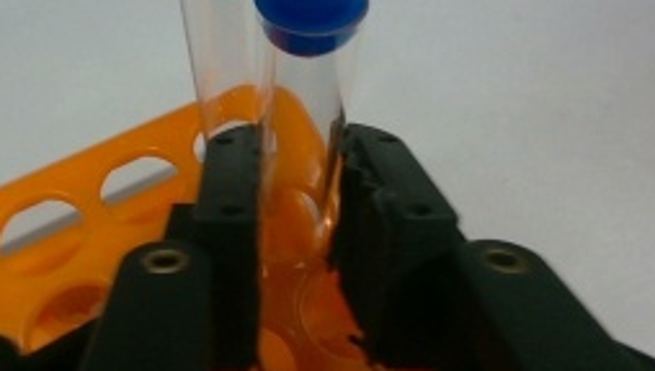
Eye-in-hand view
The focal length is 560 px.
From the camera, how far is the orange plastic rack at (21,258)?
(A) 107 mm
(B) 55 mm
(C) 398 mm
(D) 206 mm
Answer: (A)
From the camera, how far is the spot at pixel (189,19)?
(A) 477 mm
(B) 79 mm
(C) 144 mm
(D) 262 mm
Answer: (B)
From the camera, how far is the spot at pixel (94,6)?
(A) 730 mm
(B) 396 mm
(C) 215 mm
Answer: (C)
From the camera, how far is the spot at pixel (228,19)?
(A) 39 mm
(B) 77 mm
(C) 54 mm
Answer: (B)
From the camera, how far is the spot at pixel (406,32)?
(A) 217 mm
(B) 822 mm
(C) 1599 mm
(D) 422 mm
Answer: (A)
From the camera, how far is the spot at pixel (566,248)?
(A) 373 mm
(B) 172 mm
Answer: (B)
